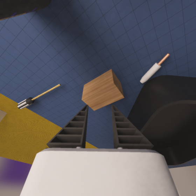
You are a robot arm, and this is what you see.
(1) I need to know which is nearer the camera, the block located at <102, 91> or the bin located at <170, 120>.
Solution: block
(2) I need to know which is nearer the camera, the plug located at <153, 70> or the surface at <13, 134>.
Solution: plug located at <153, 70>
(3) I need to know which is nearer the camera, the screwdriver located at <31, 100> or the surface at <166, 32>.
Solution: surface at <166, 32>
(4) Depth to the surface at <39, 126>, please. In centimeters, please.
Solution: 201.9
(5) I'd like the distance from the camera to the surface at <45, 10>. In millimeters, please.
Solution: 119
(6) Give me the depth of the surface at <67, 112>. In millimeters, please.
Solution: 250
